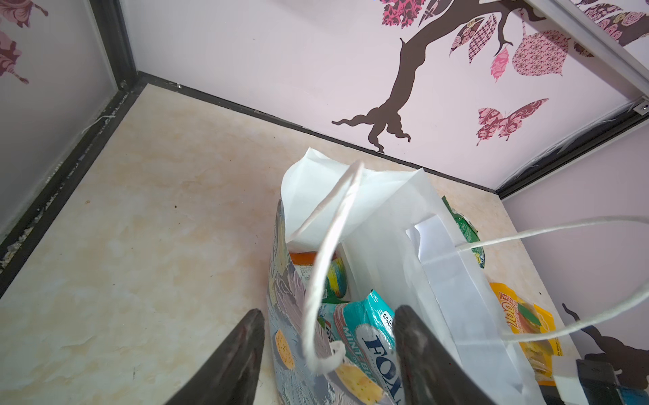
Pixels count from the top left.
Tell me how far it is between pixel (499, 273) and pixel (259, 79). (in cm) Number only. 77.6
Tell me how far it is between pixel (275, 149) and pixel (464, 363). (in cm) Number only. 46.2
Tell me how far it is between pixel (523, 312) and pixel (458, 202). (in cm) Number only. 30.9
Which is at a greater distance from the camera, pixel (464, 363) or pixel (523, 312)? pixel (523, 312)
Estimate the distance from the camera to pixel (275, 149). (in cm) Number only. 51.7
